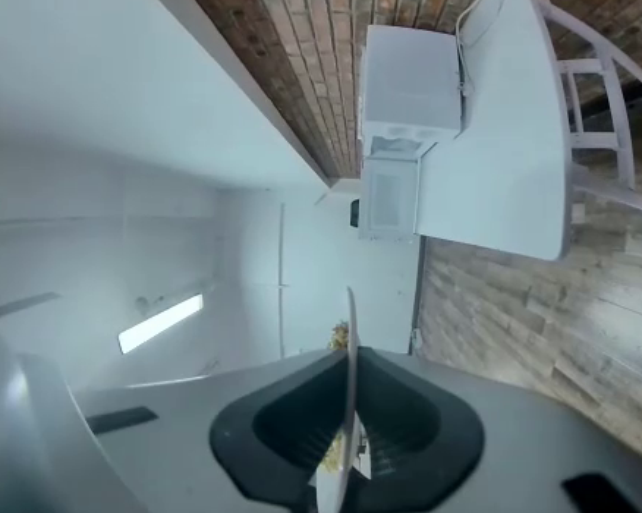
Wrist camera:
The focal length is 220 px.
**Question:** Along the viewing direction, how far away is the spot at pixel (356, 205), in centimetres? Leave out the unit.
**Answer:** 257.6

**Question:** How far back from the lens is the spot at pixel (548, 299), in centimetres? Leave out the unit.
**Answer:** 77.2

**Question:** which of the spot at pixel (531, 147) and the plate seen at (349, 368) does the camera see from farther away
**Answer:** spot at pixel (531, 147)

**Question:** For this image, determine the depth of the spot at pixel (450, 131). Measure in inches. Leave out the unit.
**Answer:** 16.8

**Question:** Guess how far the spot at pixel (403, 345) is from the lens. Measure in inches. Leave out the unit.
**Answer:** 125.4

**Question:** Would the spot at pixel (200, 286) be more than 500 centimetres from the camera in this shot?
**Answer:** no

